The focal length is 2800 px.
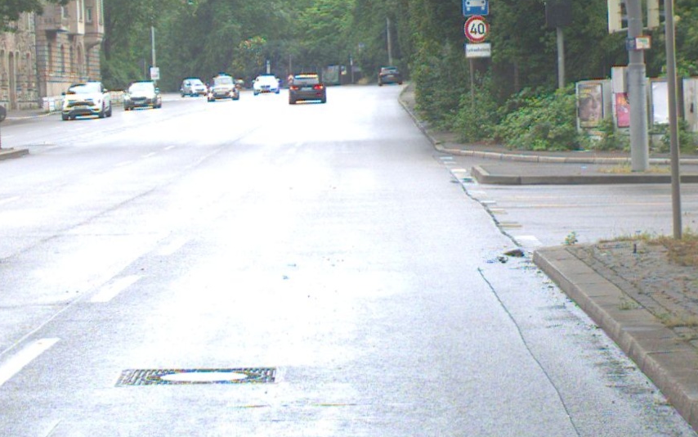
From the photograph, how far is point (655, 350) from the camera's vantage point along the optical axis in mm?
14985

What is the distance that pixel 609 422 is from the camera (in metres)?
12.5

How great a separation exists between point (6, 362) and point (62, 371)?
2.11 ft

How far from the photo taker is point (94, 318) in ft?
61.2

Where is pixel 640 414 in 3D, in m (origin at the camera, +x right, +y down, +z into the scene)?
(1.33, 0.89, 12.85)

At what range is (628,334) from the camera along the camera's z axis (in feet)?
55.0

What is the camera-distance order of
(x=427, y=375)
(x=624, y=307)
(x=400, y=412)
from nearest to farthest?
(x=400, y=412)
(x=427, y=375)
(x=624, y=307)

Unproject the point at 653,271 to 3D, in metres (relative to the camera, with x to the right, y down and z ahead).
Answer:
(2.20, 0.38, 20.31)

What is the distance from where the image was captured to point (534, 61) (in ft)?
203

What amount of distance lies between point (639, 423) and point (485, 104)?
58.2 m

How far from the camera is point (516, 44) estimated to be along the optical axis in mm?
63291

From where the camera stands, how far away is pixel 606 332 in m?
17.1

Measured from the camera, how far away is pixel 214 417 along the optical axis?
13.2m

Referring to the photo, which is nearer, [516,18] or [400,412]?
[400,412]

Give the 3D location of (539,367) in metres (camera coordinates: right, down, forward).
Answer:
(1.02, 0.79, 15.00)

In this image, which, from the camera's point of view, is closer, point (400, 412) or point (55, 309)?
point (400, 412)

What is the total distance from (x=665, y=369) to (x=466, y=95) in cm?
5628

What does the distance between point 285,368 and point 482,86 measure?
55.3 metres

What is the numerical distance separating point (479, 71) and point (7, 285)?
48957mm

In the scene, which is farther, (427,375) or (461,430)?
(427,375)

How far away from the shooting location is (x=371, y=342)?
16.8 meters

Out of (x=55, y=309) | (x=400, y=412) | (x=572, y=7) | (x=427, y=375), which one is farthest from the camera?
(x=572, y=7)

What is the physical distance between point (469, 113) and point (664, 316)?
53.9 metres
